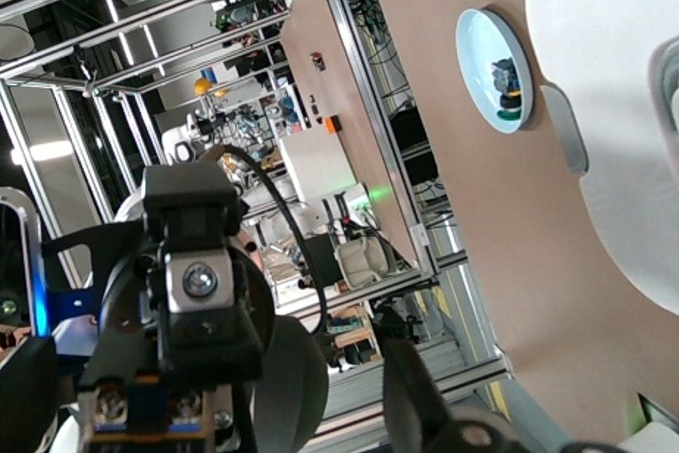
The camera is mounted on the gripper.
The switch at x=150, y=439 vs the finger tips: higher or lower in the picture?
Lower
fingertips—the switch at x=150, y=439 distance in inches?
About 1.2 inches
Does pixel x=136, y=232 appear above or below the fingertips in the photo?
Above
